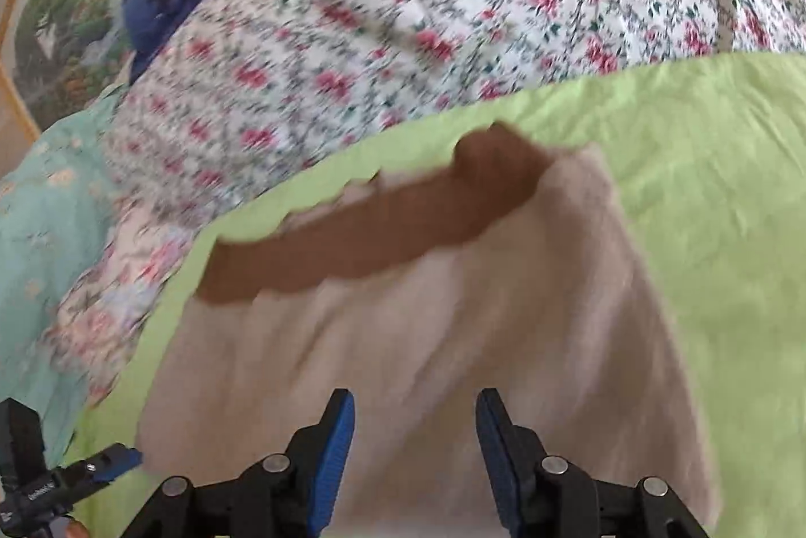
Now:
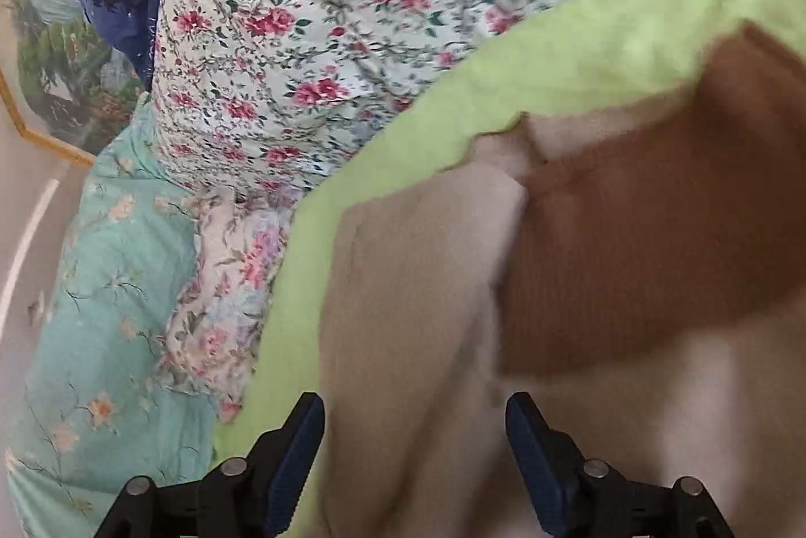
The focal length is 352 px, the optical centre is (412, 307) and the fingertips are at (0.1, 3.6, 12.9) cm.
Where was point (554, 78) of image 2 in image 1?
[404, 158]
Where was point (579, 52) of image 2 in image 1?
[424, 144]
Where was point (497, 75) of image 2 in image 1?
[374, 154]
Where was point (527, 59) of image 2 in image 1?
[395, 146]
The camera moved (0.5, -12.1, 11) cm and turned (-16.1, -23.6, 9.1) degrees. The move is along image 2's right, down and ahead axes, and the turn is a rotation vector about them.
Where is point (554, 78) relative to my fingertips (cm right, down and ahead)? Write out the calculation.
In image 1: (404, 158)
Lens distortion: too large to triangulate
Depth by eye ≈ 17.4 cm
Right of the camera ≈ 9.0 cm
Down from the camera ≈ -14.4 cm
From the fingertips = (right, down, depth) − fingertips = (9.0, -14.4, 17.4) − (0.1, 3.6, 12.9) = (8.9, -18.0, 4.5) cm
Between the fingers? no
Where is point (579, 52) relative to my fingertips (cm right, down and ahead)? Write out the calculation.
In image 1: (424, 144)
Lens distortion: too large to triangulate
Depth by eye ≈ 16.0 cm
Right of the camera ≈ 10.6 cm
Down from the camera ≈ -16.1 cm
From the fingertips = (right, down, depth) − fingertips = (10.6, -16.1, 16.0) − (0.1, 3.6, 12.9) = (10.5, -19.7, 3.1) cm
Between the fingers? no
